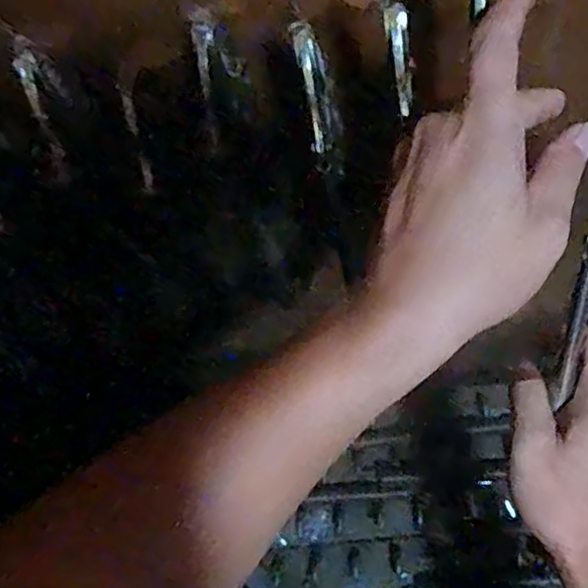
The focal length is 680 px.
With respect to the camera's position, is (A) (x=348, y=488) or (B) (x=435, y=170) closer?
(B) (x=435, y=170)

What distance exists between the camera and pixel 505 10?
0.944ft

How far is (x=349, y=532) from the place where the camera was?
74.5cm

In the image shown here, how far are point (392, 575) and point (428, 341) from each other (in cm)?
52.6

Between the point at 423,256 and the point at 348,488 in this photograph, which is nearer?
the point at 423,256

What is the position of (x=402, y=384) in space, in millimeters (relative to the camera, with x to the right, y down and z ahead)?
(47, 38, 282)

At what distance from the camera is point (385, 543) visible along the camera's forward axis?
2.403ft

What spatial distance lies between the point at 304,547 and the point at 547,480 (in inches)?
17.84

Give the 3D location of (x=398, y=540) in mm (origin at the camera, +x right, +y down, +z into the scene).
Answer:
(117, 271, 730)

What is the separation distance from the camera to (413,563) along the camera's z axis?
71.3 centimetres

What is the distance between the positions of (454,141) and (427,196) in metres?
0.03

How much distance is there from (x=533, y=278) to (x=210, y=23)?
0.20 m

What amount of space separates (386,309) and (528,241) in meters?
0.07

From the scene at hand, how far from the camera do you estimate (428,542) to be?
71.6cm

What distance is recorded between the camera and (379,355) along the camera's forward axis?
27.5 centimetres

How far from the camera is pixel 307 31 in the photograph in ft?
1.16

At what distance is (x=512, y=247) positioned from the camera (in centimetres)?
26.9

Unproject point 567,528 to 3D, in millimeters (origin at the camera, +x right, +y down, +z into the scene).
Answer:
(147, 127, 340)

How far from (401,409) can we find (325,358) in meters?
0.52

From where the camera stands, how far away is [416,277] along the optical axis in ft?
0.88
